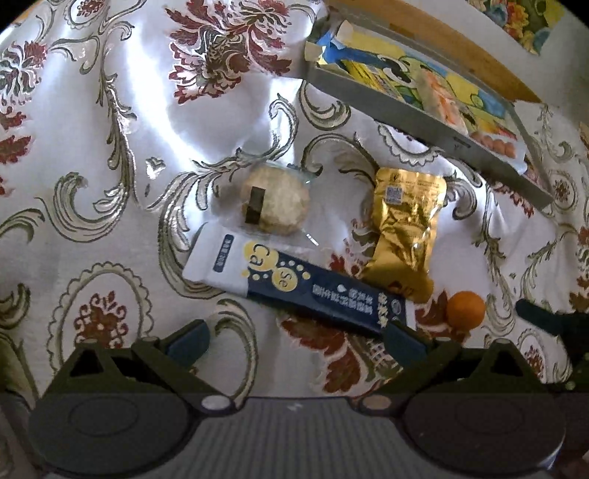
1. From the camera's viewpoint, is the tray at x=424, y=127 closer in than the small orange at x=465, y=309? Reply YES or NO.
NO
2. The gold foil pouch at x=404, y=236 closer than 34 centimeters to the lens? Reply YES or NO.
YES
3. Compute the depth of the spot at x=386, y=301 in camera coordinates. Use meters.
It's 0.197 meters away.
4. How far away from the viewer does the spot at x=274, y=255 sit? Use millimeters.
174 millimeters or so.
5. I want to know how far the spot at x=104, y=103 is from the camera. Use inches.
Roughly 5.9 inches from the viewpoint.
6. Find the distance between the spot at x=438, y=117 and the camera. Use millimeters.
About 243 millimeters from the camera.
